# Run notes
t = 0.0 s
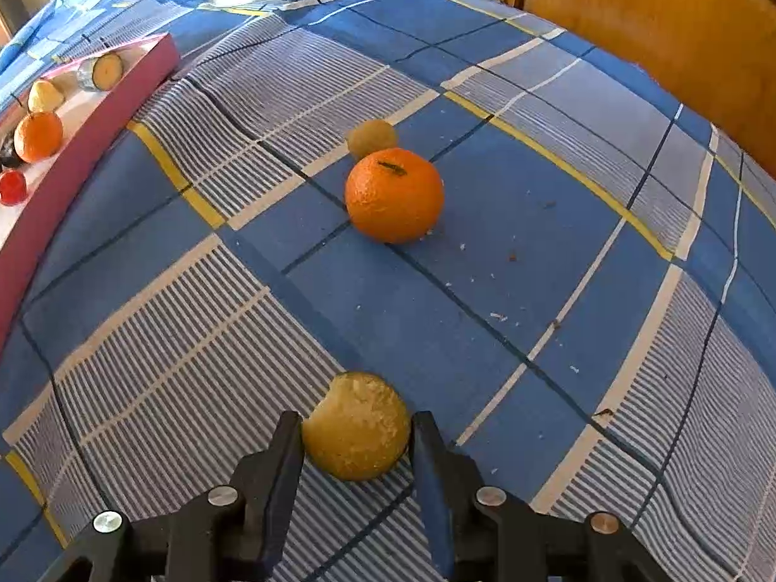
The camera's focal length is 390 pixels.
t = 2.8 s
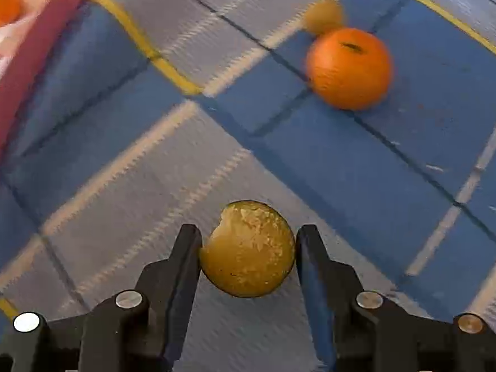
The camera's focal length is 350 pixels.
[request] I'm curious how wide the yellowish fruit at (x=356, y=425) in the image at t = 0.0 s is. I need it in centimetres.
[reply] 3.0 cm
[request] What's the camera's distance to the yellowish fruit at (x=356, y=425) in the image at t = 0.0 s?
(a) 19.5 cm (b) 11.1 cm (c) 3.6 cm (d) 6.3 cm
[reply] b
